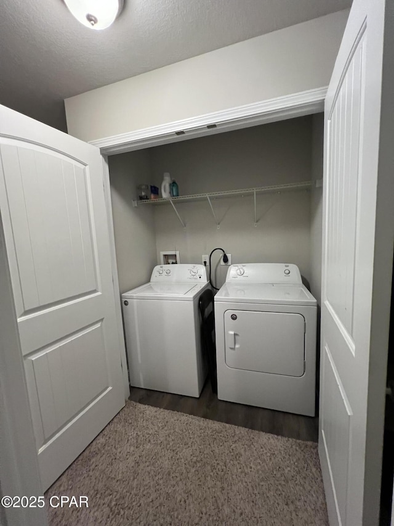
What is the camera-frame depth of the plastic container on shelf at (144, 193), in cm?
221.3
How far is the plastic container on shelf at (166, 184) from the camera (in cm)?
216.0
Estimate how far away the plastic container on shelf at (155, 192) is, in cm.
228.1
